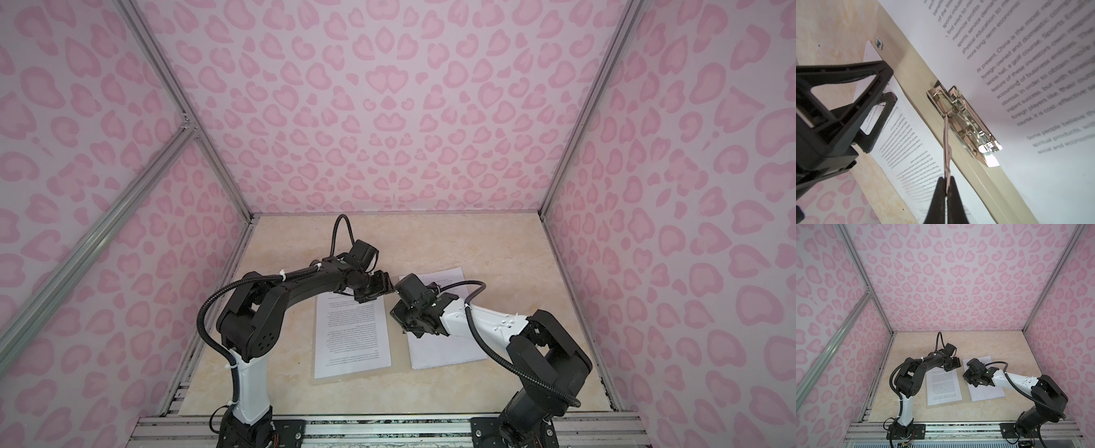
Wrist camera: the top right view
What's the camera depth reading for the clip at pixel (x=963, y=116)?
=> The scene depth at the clip at pixel (x=963, y=116) is 5.0 inches.
Find the difference in distance from the camera, pixel (x=820, y=207) versus pixel (x=888, y=8).
=> The camera's distance to pixel (x=820, y=207) is greater than its distance to pixel (x=888, y=8) by 12.5 inches.
Give the depth of pixel (x=1080, y=99) relative to the camera.
=> The camera is separated from pixel (x=1080, y=99) by 3.1 inches.
Distance of pixel (x=930, y=47) from the lens?
=> Seen from the camera, pixel (x=930, y=47) lies at a depth of 4.9 inches.
Pixel (x=849, y=124) vs pixel (x=872, y=144): is the first one nearer the camera? (Y/N)
=> Y
Estimate the camera's range to pixel (x=1056, y=117).
=> Pixel (x=1056, y=117) has a depth from the camera of 3.5 inches.
I want to know how far pixel (x=1080, y=99) is from the clip at pixel (x=963, y=116).
=> The clip at pixel (x=963, y=116) lies at a distance from pixel (x=1080, y=99) of about 3.3 inches.
